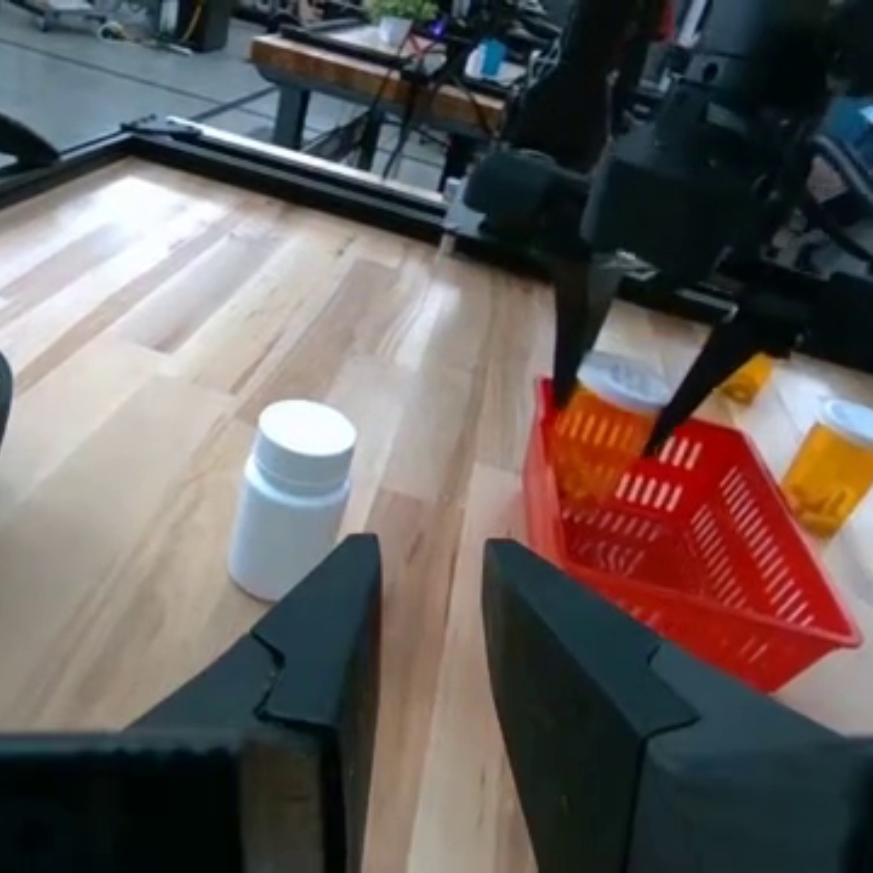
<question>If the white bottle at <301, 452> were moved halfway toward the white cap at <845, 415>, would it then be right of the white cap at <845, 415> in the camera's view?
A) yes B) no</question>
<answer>B</answer>
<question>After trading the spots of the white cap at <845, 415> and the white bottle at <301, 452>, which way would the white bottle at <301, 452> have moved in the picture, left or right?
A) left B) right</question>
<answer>B</answer>
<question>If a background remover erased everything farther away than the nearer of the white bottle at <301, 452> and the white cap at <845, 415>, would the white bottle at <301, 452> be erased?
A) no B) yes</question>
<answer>A</answer>
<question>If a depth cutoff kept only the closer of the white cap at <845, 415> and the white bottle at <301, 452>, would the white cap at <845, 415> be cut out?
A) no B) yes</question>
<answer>B</answer>
